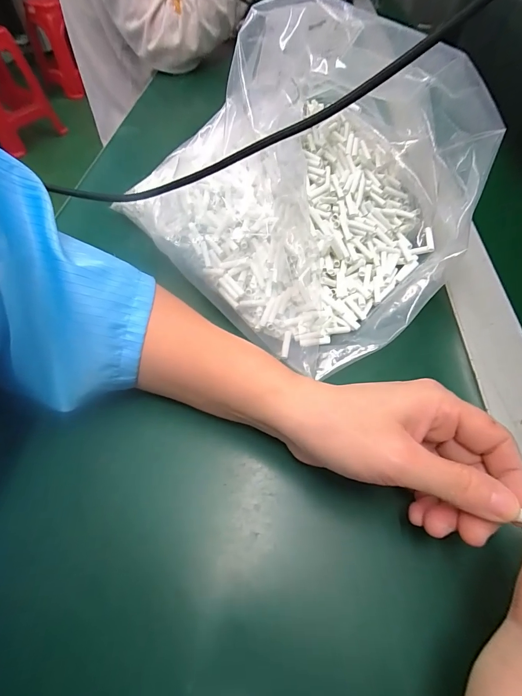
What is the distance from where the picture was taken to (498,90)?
45.23 inches

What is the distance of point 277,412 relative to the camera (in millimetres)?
192

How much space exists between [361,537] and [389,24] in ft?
1.086

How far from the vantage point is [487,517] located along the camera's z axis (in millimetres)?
163

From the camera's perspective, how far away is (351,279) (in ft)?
0.968

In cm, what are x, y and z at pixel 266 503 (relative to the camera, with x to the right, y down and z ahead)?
(0.3, 9.3, 21.6)

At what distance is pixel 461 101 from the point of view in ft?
0.845

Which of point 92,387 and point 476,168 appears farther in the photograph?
point 476,168

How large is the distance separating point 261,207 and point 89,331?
0.530 feet

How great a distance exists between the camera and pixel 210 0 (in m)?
0.568

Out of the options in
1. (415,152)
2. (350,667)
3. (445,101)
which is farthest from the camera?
(415,152)

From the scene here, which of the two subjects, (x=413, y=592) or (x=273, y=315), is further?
(x=273, y=315)

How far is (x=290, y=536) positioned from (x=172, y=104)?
65.4 cm

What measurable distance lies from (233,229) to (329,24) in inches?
6.35

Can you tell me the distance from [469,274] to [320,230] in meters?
0.155

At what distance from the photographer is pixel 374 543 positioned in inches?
8.79

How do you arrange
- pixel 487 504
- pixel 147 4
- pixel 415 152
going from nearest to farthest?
pixel 487 504, pixel 415 152, pixel 147 4

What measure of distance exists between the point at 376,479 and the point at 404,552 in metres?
0.074

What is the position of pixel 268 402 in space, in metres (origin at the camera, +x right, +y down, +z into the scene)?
(0.004, 0.030, 0.194)

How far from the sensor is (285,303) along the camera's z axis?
0.275m

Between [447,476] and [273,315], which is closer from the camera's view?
[447,476]

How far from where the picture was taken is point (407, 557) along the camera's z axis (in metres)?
0.209

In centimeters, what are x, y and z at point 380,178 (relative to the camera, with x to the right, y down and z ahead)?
(10.7, -15.3, 30.6)
